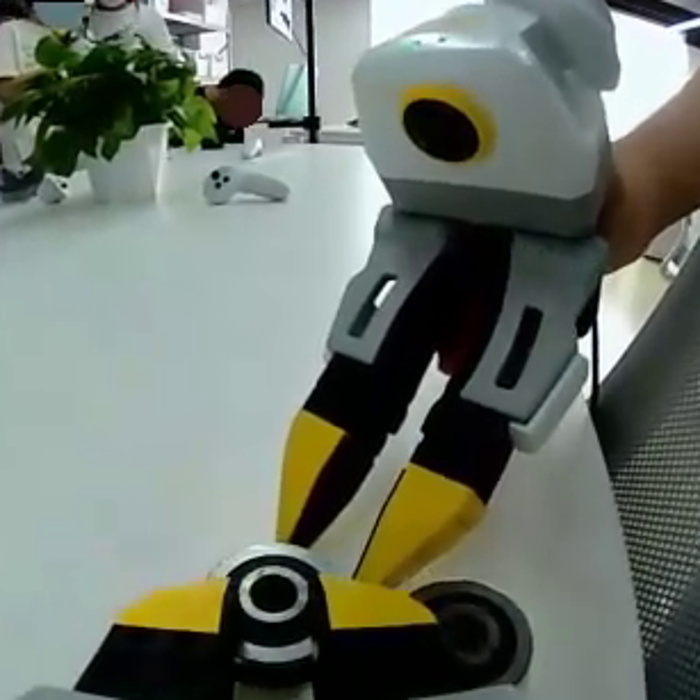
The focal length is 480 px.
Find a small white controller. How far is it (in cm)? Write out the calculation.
Location: (224, 183)
Endpoints: (204, 185), (286, 185)
Span in pixels = 286 - 204 = 82 px
Real span: about 12.2 cm
Depth = focal length * real span / span in pixels = 480 * 12.2 / 82 = 71.4 cm
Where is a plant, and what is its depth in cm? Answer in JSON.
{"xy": [87, 96], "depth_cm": 60.6}
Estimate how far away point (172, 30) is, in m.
3.424
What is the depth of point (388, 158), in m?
0.141
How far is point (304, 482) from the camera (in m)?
0.149
